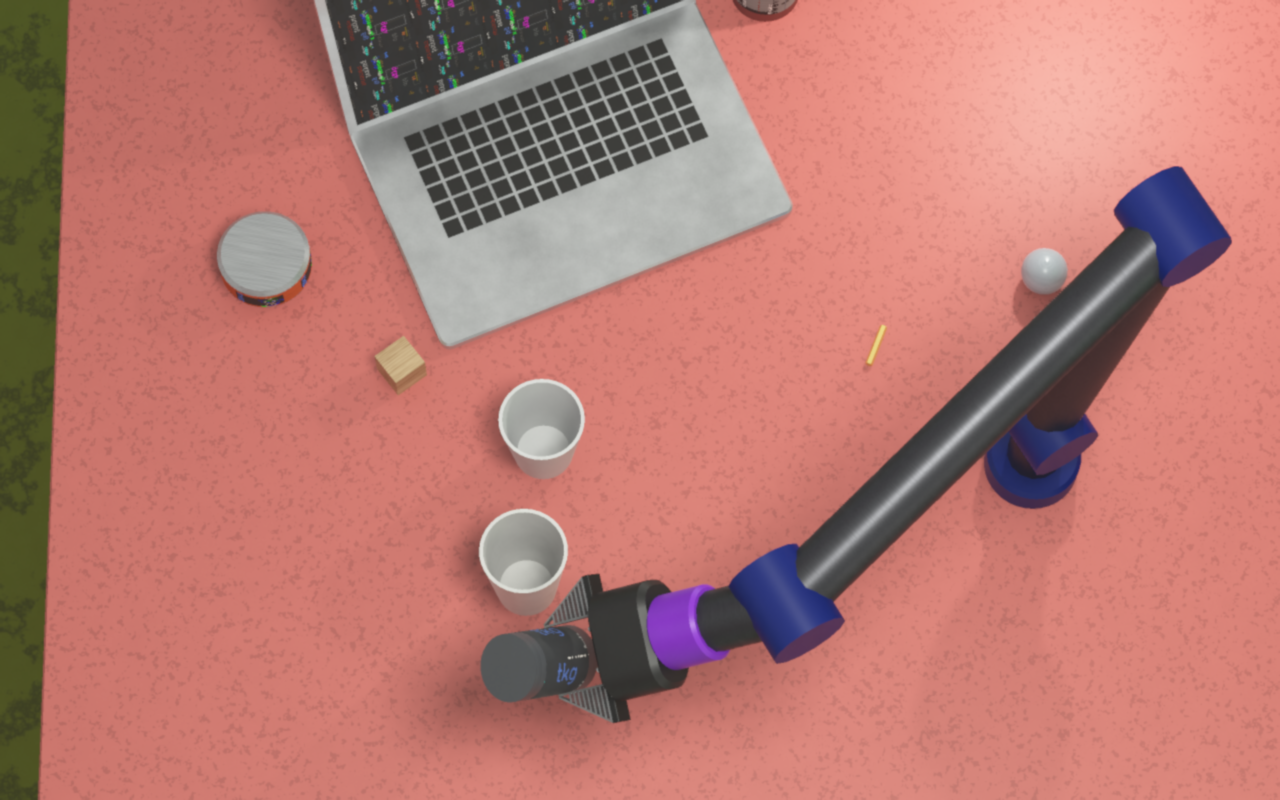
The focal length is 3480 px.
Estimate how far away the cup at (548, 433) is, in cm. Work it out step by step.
Real size: about 8.5 cm
Endpoints: (523, 383), (566, 468)
Apparent size = sqrt((566 - 523)^2 + (468 - 383)^2) = 95 px
Depth = focal length * real size / apparent size = 3480 * 8.5 / 95 = 311.4 cm
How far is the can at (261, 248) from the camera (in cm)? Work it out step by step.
Real size: about 8.9 cm
Endpoints: (253, 213), (276, 305)
Apparent size = sqrt((276 - 253)^2 + (305 - 213)^2) = 95 px
Depth = focal length * real size / apparent size = 3480 * 8.9 / 95 = 326.0 cm
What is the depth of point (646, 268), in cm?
321.1
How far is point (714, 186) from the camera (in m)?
3.24
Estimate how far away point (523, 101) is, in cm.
326.7
